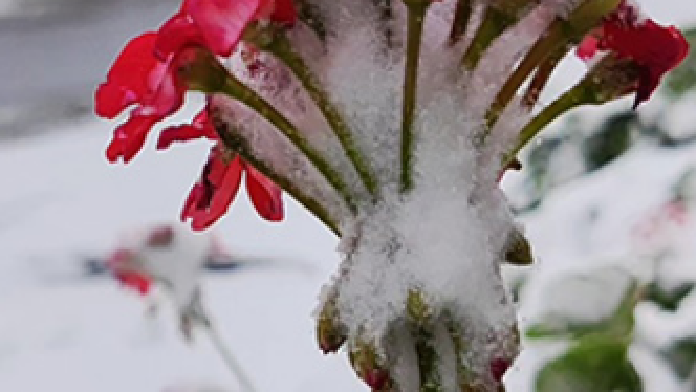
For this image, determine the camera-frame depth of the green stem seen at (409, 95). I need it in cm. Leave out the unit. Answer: 30
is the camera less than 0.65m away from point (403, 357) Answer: Yep
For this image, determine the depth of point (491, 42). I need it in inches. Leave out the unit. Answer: 13
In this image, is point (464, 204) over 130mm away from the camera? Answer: Yep
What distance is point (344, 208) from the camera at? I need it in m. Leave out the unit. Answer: 0.32
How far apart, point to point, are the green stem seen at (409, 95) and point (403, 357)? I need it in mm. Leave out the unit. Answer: 43
